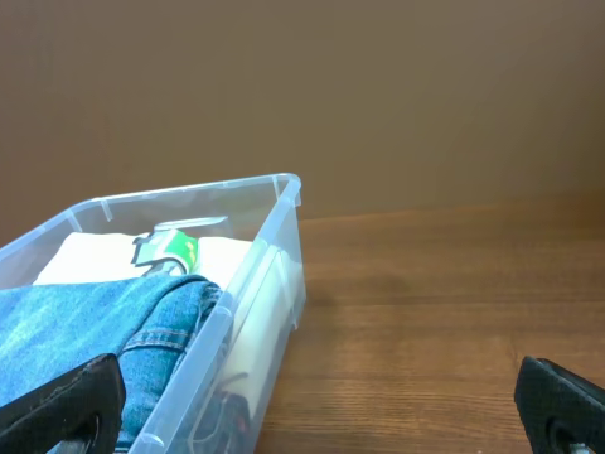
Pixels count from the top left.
Give me the depth of the point at (x=311, y=310). [m]
=> Close to 0.435 m.
The point at (x=97, y=294) and the point at (x=359, y=256): which one is nearer to the camera?
=> The point at (x=97, y=294) is the nearer one.
How far does the camera sit from the point at (x=577, y=75)? [m]
=> 0.478 m from the camera.
The point at (x=198, y=241) is how far from the camera? [m]
=> The point at (x=198, y=241) sits about 0.438 m away.
Next: the point at (x=417, y=304) or the point at (x=390, y=43), which is closer to the camera?
=> The point at (x=417, y=304) sits closer.
What distance separates the point at (x=97, y=294) from the point at (x=390, y=43)? [m]
=> ~0.434 m
